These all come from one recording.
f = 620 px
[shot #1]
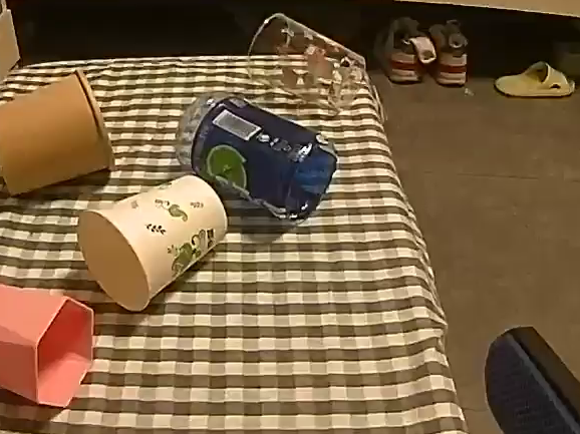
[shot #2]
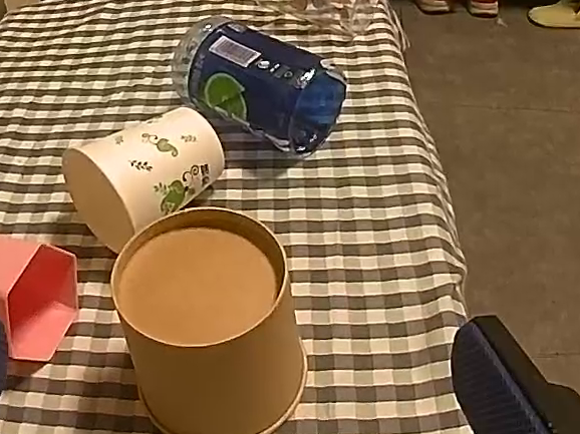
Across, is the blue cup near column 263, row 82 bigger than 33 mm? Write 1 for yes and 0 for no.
1
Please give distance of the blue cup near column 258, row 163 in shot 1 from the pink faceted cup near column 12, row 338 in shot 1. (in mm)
210
